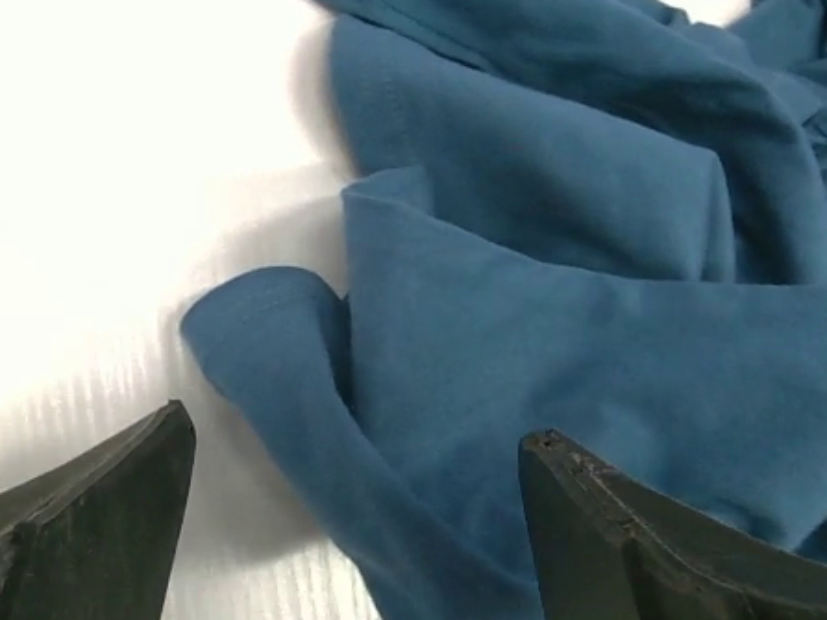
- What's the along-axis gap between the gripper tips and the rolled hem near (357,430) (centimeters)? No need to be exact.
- 1 centimeter.
